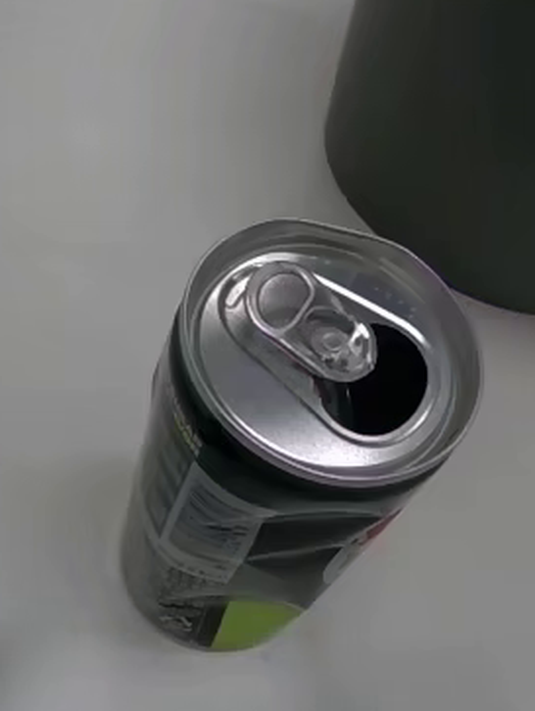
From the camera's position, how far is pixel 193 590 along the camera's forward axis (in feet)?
0.544

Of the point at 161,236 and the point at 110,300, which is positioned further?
the point at 161,236

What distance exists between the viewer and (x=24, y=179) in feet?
0.885

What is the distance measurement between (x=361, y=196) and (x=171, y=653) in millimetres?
176

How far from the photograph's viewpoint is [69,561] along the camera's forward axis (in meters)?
0.202

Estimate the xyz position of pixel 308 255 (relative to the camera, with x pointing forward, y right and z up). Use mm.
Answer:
(136, 7, 18)

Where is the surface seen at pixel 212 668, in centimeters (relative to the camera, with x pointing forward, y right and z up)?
(19.5, -1.4, -7.8)

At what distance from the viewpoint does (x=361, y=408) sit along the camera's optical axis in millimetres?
127

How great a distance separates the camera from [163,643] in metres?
0.195

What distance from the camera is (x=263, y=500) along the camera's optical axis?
125 mm

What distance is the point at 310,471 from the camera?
4.61 inches

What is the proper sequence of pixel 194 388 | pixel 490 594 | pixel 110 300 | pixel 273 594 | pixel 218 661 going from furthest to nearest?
pixel 110 300 > pixel 490 594 > pixel 218 661 > pixel 273 594 > pixel 194 388

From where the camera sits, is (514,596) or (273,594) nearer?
(273,594)

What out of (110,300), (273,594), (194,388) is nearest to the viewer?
(194,388)

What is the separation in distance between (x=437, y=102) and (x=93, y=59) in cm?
15.1

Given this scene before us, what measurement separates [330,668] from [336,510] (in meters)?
0.093

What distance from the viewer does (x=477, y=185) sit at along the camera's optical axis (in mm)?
250

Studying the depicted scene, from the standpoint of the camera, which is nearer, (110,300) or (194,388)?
(194,388)

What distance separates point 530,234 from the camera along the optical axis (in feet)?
0.835

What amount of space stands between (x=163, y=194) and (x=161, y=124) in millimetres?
38

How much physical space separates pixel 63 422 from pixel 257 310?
0.114 meters

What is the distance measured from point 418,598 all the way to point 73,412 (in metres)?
0.111

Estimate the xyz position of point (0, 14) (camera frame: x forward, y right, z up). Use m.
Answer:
(0.315, -0.111, 0.142)
